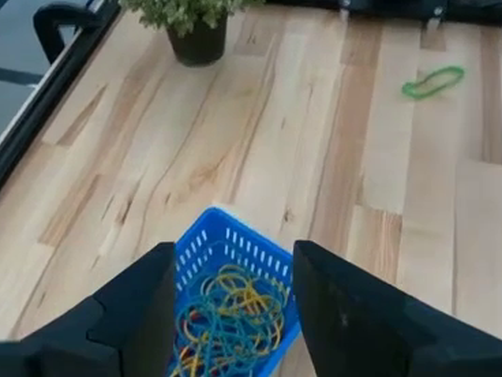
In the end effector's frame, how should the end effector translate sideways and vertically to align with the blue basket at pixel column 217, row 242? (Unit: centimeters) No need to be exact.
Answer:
Right 1 cm, then down 12 cm.
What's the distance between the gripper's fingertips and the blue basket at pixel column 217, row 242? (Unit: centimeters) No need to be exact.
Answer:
28 cm.
